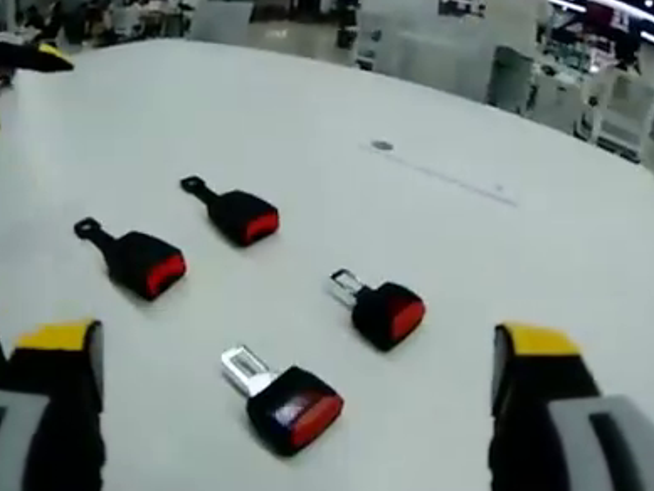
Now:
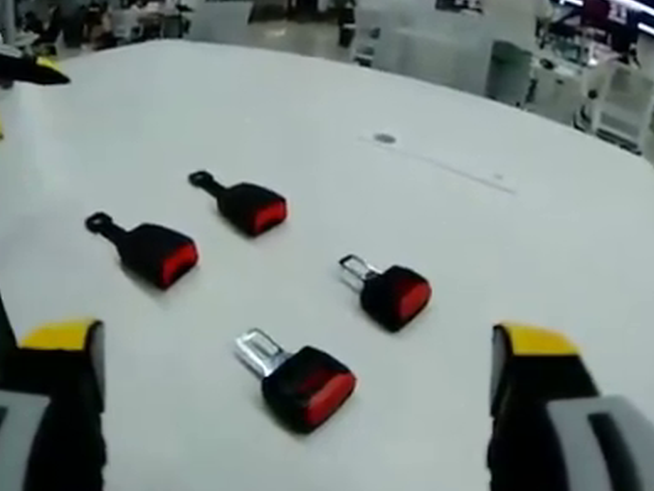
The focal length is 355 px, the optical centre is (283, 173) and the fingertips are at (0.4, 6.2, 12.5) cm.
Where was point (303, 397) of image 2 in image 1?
[288, 419]
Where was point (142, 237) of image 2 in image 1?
[129, 246]
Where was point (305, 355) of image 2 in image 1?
[291, 376]
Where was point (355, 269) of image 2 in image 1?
[347, 285]
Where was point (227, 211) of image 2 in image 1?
[218, 219]
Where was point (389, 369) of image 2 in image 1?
[379, 391]
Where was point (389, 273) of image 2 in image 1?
[382, 289]
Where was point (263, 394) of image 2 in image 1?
[248, 414]
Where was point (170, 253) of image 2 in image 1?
[157, 263]
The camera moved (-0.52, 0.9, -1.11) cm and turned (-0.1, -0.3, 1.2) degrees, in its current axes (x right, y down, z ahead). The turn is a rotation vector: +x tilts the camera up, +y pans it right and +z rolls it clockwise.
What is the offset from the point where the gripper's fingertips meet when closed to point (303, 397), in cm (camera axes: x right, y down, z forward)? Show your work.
Match in image 1: (288, 419)
Lens distortion: too large to triangulate
Depth by eye ≈ 18.4 cm
Right of the camera ≈ 1.2 cm
Down from the camera ≈ 13.6 cm
Offset = (right, down, depth) − fingertips = (1.2, 13.6, 18.4) − (0.4, 6.2, 12.5) = (0.8, 7.4, 5.9) cm
Between the fingers? no
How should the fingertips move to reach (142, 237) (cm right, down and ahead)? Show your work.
Match in image 1: (129, 246)
Lens distortion: too large to triangulate
Depth by eye ≈ 30.6 cm
Right of the camera ≈ -13.1 cm
Down from the camera ≈ 6.0 cm
Offset = (right, down, depth) − fingertips = (-13.1, 6.0, 30.6) − (0.4, 6.2, 12.5) = (-13.5, -0.2, 18.1) cm
Between the fingers? no
